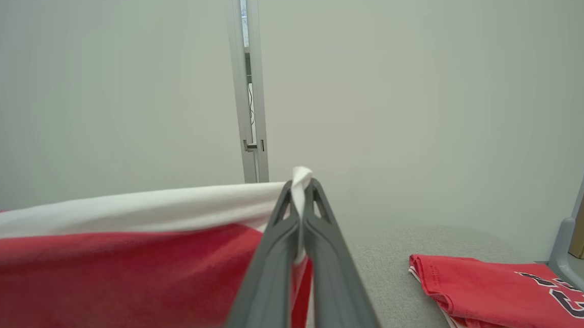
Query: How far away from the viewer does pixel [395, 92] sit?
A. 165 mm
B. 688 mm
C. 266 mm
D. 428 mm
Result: B. 688 mm
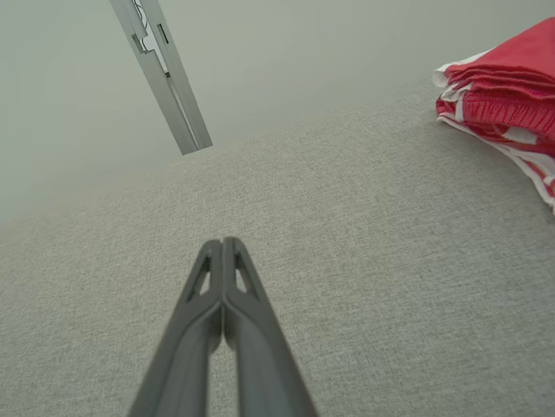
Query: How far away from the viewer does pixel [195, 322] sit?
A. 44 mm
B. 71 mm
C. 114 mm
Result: B. 71 mm
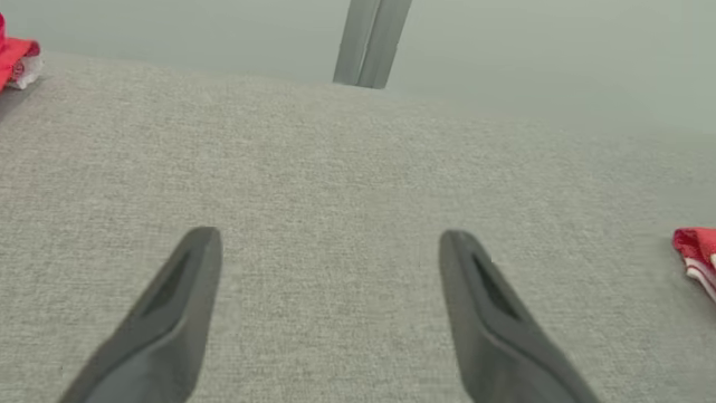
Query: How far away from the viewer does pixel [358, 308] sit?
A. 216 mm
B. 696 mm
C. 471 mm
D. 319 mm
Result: A. 216 mm
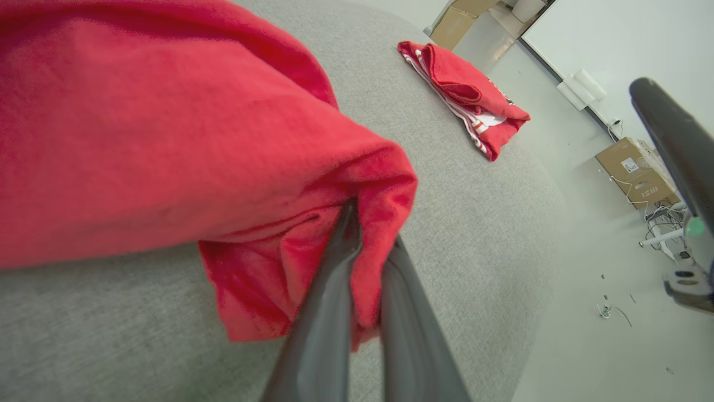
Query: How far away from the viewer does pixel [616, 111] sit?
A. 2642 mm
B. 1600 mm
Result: A. 2642 mm
